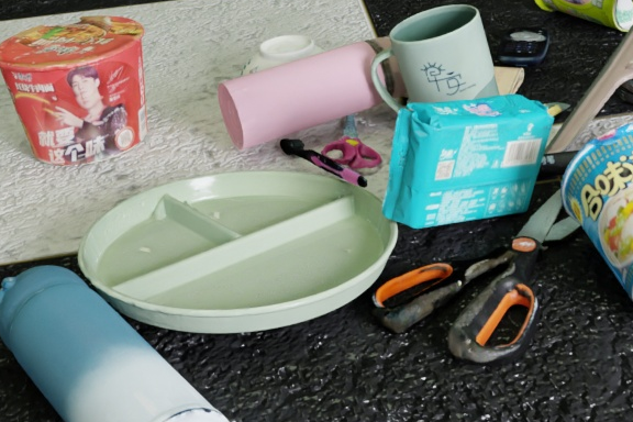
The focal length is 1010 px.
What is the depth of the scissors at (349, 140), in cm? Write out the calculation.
Opposite edges: (341, 135), (381, 164)
Real span across the line of sight ≈ 4.6 cm
Span in pixels = sqrt((381 - 341)^2 + (164 - 135)^2) = 49 px
Depth = focal length * real span / span in pixels = 1010 * 4.6 / 49 = 94.8 cm
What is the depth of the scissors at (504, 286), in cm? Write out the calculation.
Opposite edges: (383, 325), (579, 222)
Real span across the line of sight ≈ 16.0 cm
Span in pixels = sqrt((579 - 383)^2 + (325 - 222)^2) = 221 px
Depth = focal length * real span / span in pixels = 1010 * 16.0 / 221 = 73.1 cm
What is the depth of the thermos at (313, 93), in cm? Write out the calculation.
Opposite edges: (218, 97), (389, 45)
Real span across the line of sight ≈ 17.1 cm
Span in pixels = sqrt((389 - 218)^2 + (97 - 45)^2) = 179 px
Depth = focal length * real span / span in pixels = 1010 * 17.1 / 179 = 96.5 cm
